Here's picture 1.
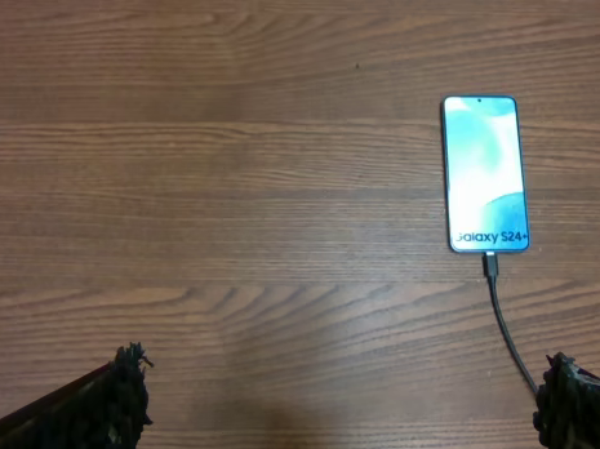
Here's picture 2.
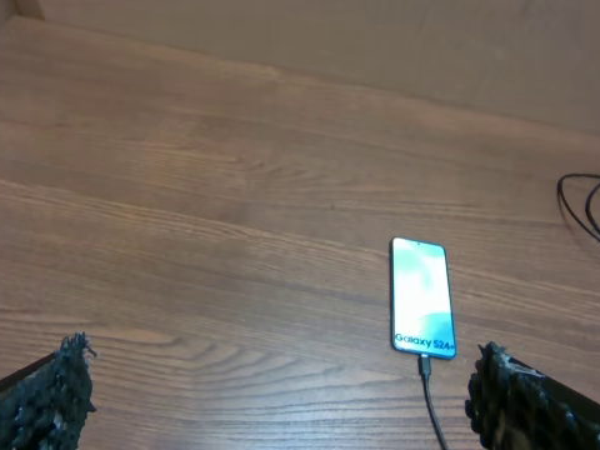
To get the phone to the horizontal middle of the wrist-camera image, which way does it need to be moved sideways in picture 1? Left.
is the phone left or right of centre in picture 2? Right.
